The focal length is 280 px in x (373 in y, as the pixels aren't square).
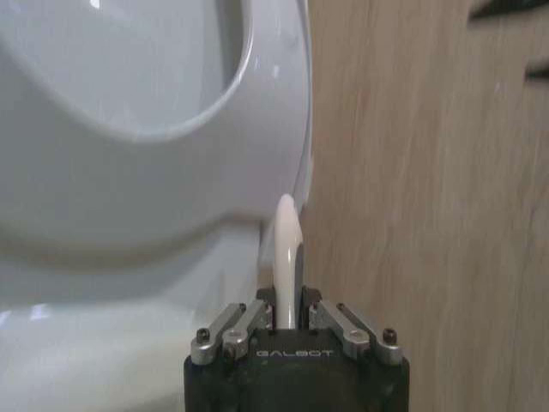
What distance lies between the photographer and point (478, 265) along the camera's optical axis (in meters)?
0.46

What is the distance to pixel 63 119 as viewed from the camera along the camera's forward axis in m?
0.18

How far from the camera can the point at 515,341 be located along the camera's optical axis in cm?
41.1

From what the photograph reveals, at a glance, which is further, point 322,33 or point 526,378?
point 322,33

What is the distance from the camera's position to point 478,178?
1.533 feet

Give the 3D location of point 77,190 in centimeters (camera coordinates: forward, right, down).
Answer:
(19.4, -13.7, -1.0)

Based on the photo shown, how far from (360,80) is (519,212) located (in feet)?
1.17

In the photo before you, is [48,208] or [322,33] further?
[322,33]

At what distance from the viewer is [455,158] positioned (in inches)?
19.47

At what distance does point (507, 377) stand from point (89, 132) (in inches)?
22.24

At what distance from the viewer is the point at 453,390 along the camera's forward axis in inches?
17.96

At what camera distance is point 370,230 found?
0.58 metres

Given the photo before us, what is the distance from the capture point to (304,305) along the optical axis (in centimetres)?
16.8

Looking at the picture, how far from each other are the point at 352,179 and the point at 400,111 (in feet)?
0.47

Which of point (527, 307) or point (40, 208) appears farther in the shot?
point (527, 307)

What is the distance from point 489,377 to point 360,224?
283 mm

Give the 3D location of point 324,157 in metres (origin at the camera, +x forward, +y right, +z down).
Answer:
(0.678, 0.119, -0.093)

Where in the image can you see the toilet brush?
(287,257)
